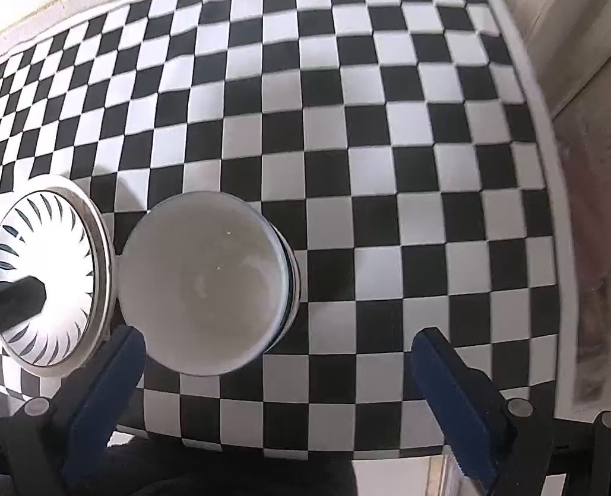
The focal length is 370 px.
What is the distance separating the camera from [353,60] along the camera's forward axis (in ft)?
1.107

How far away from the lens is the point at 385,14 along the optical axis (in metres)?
0.340

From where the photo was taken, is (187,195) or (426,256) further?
(426,256)

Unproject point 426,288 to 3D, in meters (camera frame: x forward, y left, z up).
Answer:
(0.301, -0.104, -0.035)

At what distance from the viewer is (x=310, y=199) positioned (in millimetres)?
324

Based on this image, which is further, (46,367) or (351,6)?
(351,6)

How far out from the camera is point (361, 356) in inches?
11.82

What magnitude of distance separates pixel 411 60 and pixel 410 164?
117mm

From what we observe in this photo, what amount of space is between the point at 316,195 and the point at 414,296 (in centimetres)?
12.3

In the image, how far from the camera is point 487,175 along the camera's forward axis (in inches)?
12.03

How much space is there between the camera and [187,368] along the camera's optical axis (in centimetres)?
21.5

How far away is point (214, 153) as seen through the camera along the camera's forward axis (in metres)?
0.343

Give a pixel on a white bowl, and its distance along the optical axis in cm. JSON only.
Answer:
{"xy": [208, 285], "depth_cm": 30.5}

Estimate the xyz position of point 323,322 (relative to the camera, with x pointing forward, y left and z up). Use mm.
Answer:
(308, -16, -63)

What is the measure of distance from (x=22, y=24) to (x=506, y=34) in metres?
0.721

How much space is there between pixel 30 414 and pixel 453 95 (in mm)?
384

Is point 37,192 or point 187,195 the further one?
point 37,192

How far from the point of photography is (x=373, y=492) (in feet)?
3.328
